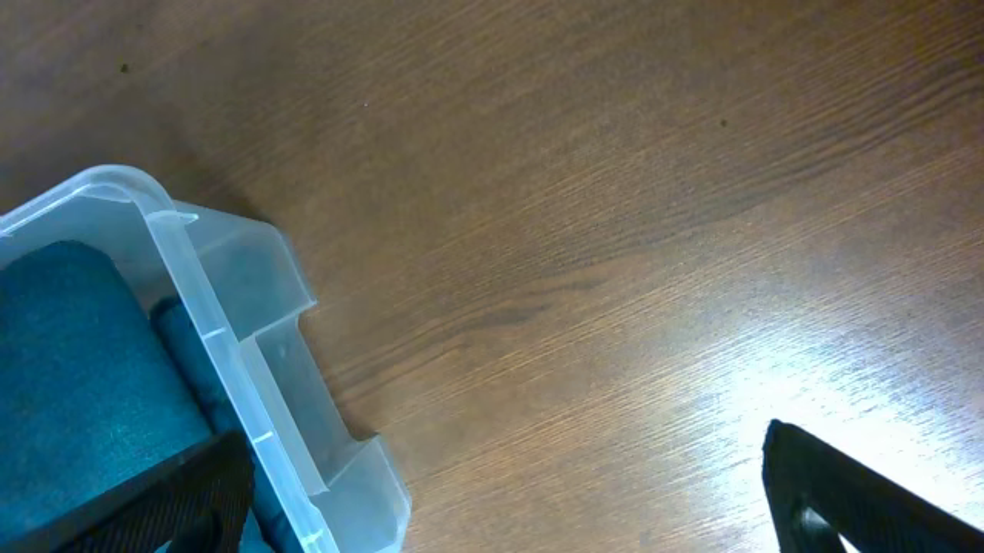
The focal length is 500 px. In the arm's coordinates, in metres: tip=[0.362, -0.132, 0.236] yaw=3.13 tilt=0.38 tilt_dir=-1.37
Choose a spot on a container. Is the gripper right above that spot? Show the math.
Container: pixel (209, 255)
Spot straight below the gripper: (519, 306)
Error right in the image ≈ -0.154 m
Error up in the image ≈ 0.034 m
Image right, in the arm's axes = (cos(yaw), sin(yaw)) = (cos(3.13), sin(3.13)) = (-1.000, 0.012)
Image up, in the arm's axes = (-sin(yaw), cos(yaw)) = (-0.012, -1.000)
Move = error right × image right + error up × image up = -0.154 × (-1.000, 0.012) + 0.034 × (-0.012, -1.000) = (0.154, -0.036) m
New position = tip + move = (0.362, -0.132) + (0.154, -0.036) = (0.516, -0.168) m
Distance to move = √(0.154² + (-0.036)²) = 0.158 m
Lined up (within 0.02 m)? 0.158 ≥ 0.02, so no
